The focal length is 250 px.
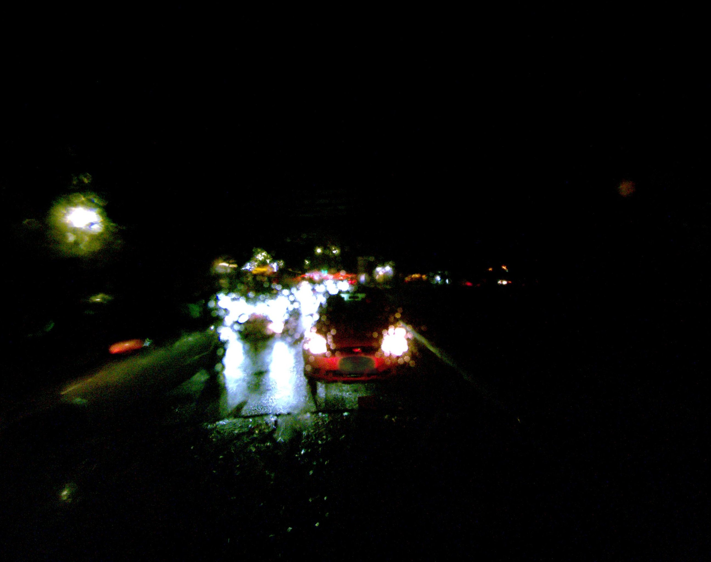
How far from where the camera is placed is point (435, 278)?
63.4 meters

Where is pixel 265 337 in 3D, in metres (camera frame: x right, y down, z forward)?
(-2.93, 1.71, 8.02)

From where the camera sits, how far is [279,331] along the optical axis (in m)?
8.33

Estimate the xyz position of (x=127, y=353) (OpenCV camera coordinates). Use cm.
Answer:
(-251, 76, 273)

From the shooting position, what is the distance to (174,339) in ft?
10.8

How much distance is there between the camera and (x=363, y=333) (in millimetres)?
3963

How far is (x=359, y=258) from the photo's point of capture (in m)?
41.8

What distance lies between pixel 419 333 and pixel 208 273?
1973cm

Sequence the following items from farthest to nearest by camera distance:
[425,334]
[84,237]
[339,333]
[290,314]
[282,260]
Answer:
[282,260], [84,237], [290,314], [425,334], [339,333]

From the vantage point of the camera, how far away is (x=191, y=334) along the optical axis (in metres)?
3.72

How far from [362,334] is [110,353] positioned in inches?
115

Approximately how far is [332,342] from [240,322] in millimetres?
5469

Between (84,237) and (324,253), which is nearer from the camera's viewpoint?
(84,237)

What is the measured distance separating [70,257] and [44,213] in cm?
182

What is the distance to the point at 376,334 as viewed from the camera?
3.92 m

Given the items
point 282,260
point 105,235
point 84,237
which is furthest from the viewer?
point 282,260

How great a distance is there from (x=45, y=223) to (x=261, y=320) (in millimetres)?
9725

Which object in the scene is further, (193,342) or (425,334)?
(425,334)

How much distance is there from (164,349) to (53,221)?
1216 cm

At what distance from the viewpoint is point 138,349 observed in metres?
2.57

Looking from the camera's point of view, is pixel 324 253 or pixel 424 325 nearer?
pixel 424 325

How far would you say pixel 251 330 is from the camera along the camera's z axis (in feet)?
26.5

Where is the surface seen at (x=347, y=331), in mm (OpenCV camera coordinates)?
(-140, 749, 3950)
